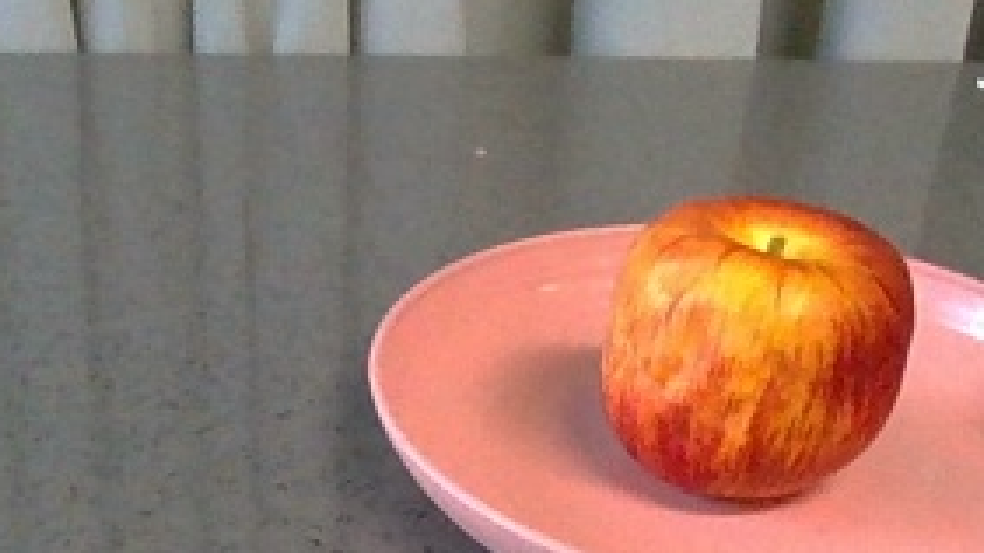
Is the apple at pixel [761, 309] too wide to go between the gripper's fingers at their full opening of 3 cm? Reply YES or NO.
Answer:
YES
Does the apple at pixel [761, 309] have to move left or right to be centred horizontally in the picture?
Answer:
Left
